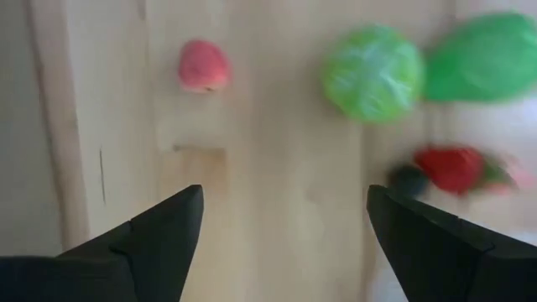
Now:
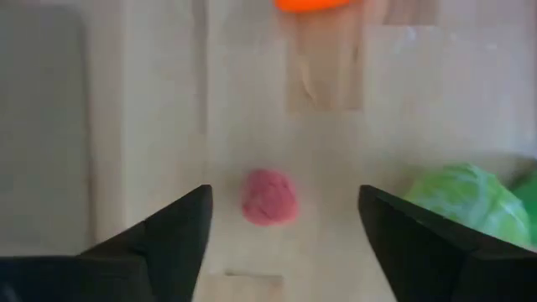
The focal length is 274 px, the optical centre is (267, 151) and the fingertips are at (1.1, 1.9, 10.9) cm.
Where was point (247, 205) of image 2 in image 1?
[182, 70]
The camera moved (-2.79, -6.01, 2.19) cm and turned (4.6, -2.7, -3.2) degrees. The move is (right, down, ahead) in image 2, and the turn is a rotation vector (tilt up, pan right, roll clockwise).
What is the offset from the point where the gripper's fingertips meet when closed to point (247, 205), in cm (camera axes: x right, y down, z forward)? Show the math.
In image 1: (182, 70)
Lens distortion: small
Without the rotation = (182, 70) rotated by (-4.6, 2.7, 3.2) degrees = (201, 90)
Parallax in y = 90 − 205 = -115 px
Pixels from centre = 90 − 151 = -61 px
Depth = (focal length × move down − pixels from centre × move ahead) ÷ parallax = (274 × (-6.01) − (-61) × 2.19) ÷ (-115) = (-1646.74 − (-133.59)) ÷ (-115) = -1513.15 ÷ (-115) = 13.2 cm
Right of the camera = (x − centre x) × depth ÷ focal length = (247 − 267) × 13.2 ÷ 274 = -1.0 cm
Down from the camera = (y − centre y) × depth ÷ focal length = (205 − 151) × 13.2 ÷ 274 = 2.6 cm
From the fingertips = (right, down, depth) − fingertips = (-1.0, 2.6, 13.2) − (1.1, 1.9, 10.9) = (-2.1, 0.7, 2.3) cm
Between the fingers? no
